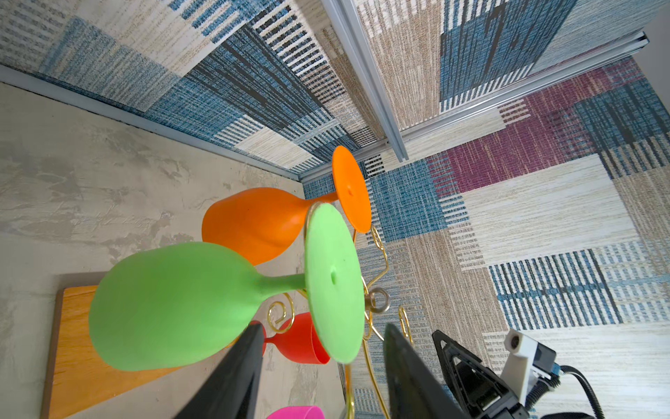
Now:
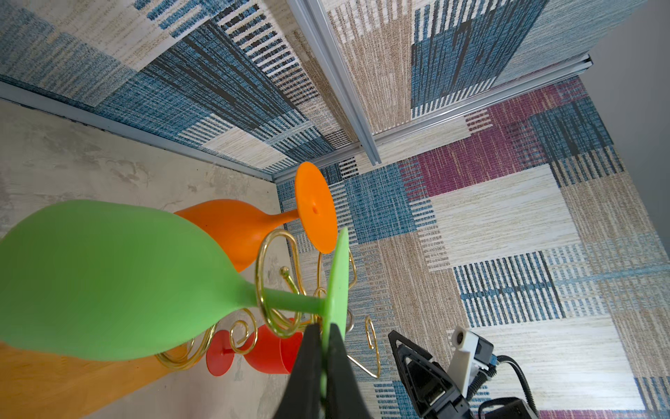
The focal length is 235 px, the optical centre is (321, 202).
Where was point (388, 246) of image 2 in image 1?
[417, 244]
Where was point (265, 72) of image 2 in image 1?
[294, 72]
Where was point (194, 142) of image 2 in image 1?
[227, 143]
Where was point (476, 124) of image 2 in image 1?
[511, 115]
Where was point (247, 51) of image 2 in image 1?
[278, 52]
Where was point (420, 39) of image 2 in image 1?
[450, 28]
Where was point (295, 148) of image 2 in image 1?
[321, 147]
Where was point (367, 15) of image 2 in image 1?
[395, 7]
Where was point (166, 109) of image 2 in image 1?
[204, 112]
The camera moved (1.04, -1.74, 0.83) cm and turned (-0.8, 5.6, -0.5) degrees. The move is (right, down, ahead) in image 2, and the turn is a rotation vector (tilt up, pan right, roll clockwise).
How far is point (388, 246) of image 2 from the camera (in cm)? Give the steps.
Same point in image 1: (417, 244)
Lens distortion: small
Corrected for the turn = (417, 244) rotated by (0.8, -5.6, 0.5) degrees = (391, 240)
Shift in y = 240 - 246 = -6 px, too small to triangulate
Estimated depth ≈ 75.9 cm
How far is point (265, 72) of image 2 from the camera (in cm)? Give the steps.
Same point in image 1: (294, 72)
Lens distortion: small, but non-square pixels can throw off triangulation
Estimated depth ≈ 41.8 cm
